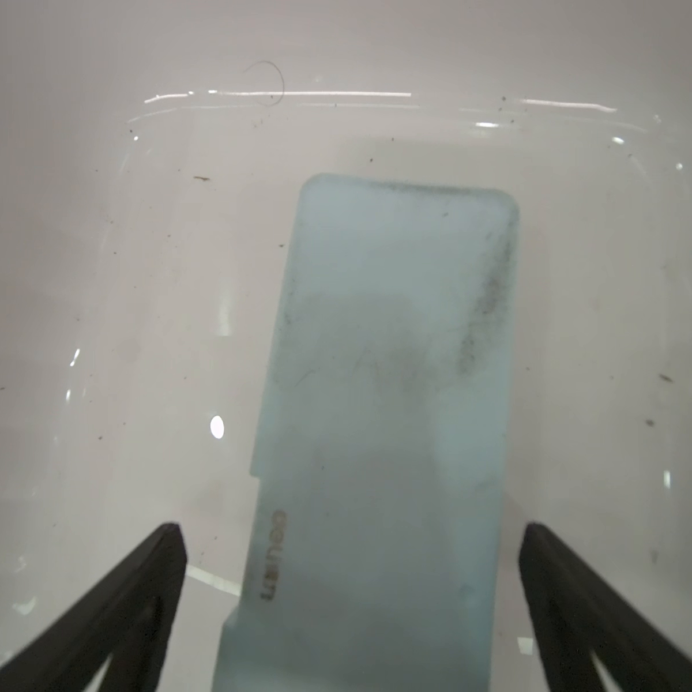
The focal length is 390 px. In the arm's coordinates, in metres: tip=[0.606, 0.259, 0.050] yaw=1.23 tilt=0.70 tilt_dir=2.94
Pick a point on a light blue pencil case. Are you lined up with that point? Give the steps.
Light blue pencil case: at (389, 388)
Where the gripper would land if it went straight down: (357, 554)
Offset right in the image: about 0.009 m
Offset up in the image: about 0.037 m
Image right, in the arm's axes = (cos(yaw), sin(yaw)) = (cos(1.23), sin(1.23)) = (0.334, 0.942)
Image up, in the arm's axes = (-sin(yaw), cos(yaw)) = (-0.942, 0.334)
Move = offset right * image right + offset up * image up = 0.009 * (0.334, 0.942) + 0.037 * (-0.942, 0.334) = (-0.032, 0.021) m
Target = tip + move = (0.606, 0.259) + (-0.032, 0.021) = (0.574, 0.280) m
Distance to move = sqrt((-0.032)^2 + 0.021^2) = 0.038 m
Lined up (within 0.02 m)? 0.038 >= 0.02, so no
